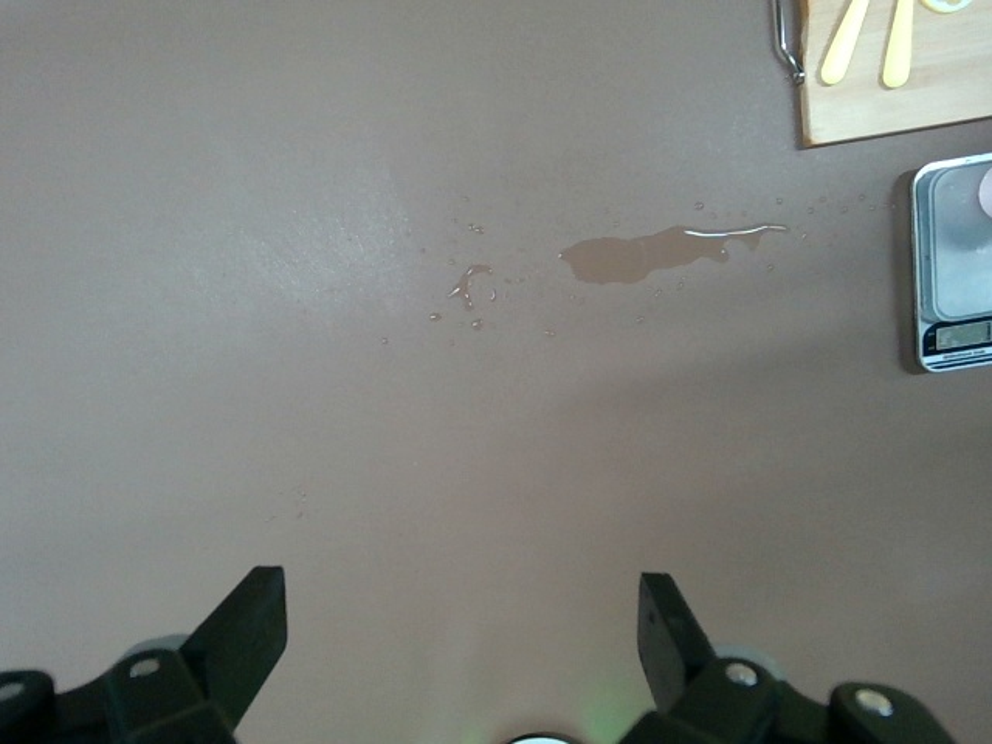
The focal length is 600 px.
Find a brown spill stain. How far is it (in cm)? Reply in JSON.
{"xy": [605, 259], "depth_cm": 59.9}
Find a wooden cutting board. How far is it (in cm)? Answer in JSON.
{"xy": [949, 89], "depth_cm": 55.4}
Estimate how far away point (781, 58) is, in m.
0.560
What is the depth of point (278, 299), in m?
0.607
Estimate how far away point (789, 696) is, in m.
0.108
